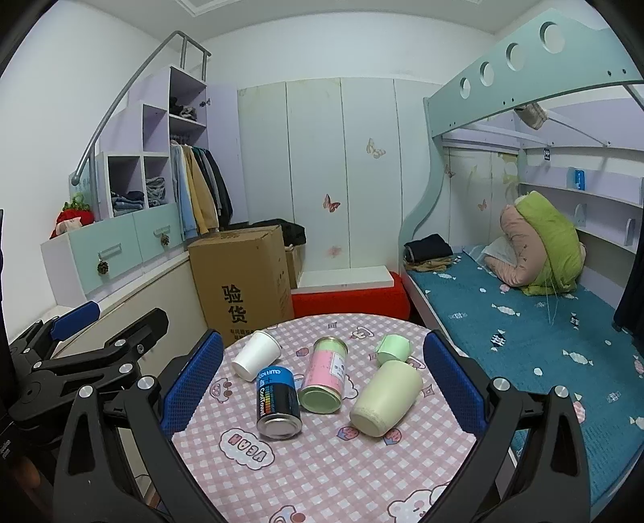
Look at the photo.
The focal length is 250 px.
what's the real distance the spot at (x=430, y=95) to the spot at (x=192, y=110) 171.5 cm
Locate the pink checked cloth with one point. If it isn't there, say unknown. (x=322, y=474)
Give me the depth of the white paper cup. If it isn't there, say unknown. 42.9 cm
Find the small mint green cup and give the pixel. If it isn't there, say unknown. (x=393, y=348)
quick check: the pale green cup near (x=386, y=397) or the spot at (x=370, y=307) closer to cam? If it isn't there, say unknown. the pale green cup near (x=386, y=397)
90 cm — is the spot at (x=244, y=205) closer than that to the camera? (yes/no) no
